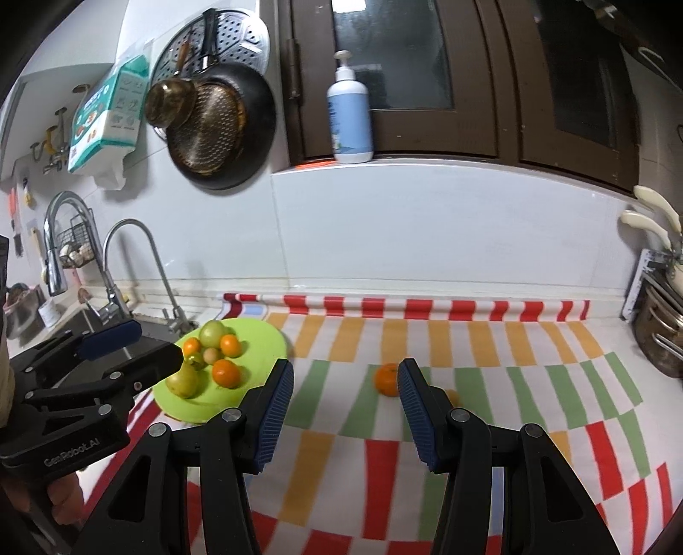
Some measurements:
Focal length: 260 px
Question: The spot at pixel x=307, y=132 — depth?
Options: 92.3 cm | 60.4 cm | 39.5 cm | 25.8 cm
Answer: 39.5 cm

Question: I want the one farther from the camera, the spot at pixel x=299, y=495 or the spot at pixel x=400, y=112.
Options: the spot at pixel x=299, y=495 | the spot at pixel x=400, y=112
Answer: the spot at pixel x=400, y=112

Question: Estimate depth: the spot at pixel x=494, y=337.
Options: 12.0 cm | 20.9 cm | 36.4 cm | 6.9 cm
Answer: 36.4 cm

Question: Could you figure out which of the spot at pixel x=394, y=159 and the spot at pixel x=318, y=507 is farther away?
Options: the spot at pixel x=318, y=507 | the spot at pixel x=394, y=159
Answer: the spot at pixel x=394, y=159

Question: How far away does the spot at pixel x=473, y=232 sit from the point where this was shot?
Options: 36.1 cm | 8.0 cm | 3.8 cm | 17.0 cm
Answer: 36.1 cm

